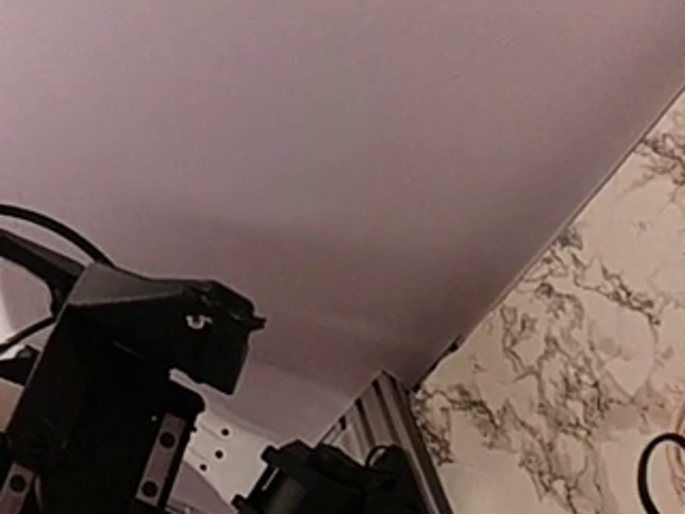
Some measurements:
Question: For this image, determine the depth of the surface at column 585, row 438.
A: 1.05 metres
B: 0.51 metres
C: 0.73 metres
D: 0.36 metres
Answer: B

Question: Given the surface at column 455, row 480 and the surface at column 604, row 455, return the one closer to the camera.
A: the surface at column 604, row 455
B: the surface at column 455, row 480
Answer: A

Question: Using depth, how far is the surface at column 585, row 438 from the surface at column 440, row 414?
A: 0.09 metres
B: 0.19 metres
Answer: B

Question: the surface at column 1, row 37 further from lens than the surface at column 498, row 175
A: No
B: Yes
Answer: A

Question: Please estimate how far the surface at column 131, row 404 lies from the surface at column 1, row 37.
A: 0.81 metres
B: 0.49 metres
C: 2.16 metres
D: 1.32 metres
Answer: B

Question: nearer the camera? the surface at column 440, row 414 or the surface at column 131, row 404
A: the surface at column 440, row 414
B: the surface at column 131, row 404
Answer: B

